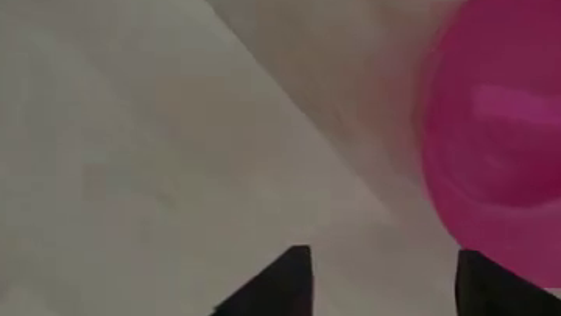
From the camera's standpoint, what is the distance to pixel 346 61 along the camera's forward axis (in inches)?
7.32

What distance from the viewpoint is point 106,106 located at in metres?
0.19

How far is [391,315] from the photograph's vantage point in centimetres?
21.0

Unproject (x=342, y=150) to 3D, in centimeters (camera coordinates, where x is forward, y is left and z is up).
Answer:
(19.4, -2.4, 0.3)

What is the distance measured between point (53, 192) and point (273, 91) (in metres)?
0.09

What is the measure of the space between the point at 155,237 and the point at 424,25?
0.13m

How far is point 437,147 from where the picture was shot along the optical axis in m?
0.19

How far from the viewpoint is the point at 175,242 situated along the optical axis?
0.20m

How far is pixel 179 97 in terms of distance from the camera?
0.19 meters

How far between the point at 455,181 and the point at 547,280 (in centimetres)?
6.2

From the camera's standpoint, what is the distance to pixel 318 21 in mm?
183

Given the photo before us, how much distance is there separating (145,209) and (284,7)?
0.09 meters

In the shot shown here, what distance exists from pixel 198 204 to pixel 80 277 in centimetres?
5.5

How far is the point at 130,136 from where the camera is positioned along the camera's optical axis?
7.53 inches

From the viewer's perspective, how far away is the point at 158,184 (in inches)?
7.70

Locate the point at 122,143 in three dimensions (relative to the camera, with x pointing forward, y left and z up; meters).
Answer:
(0.192, 0.057, 0.005)

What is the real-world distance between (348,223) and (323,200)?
14mm

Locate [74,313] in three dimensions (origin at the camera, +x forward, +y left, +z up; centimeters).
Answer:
(20.7, 8.2, -6.2)

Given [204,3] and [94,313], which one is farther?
[94,313]
